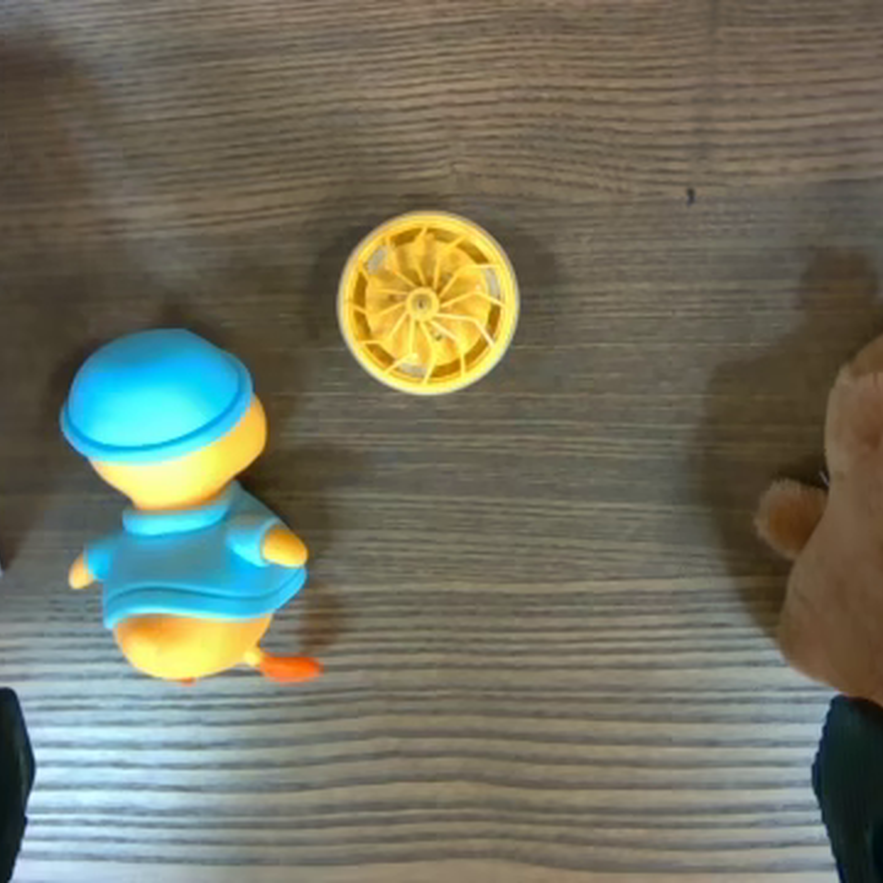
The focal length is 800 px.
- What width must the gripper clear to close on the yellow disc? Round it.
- 5 centimeters
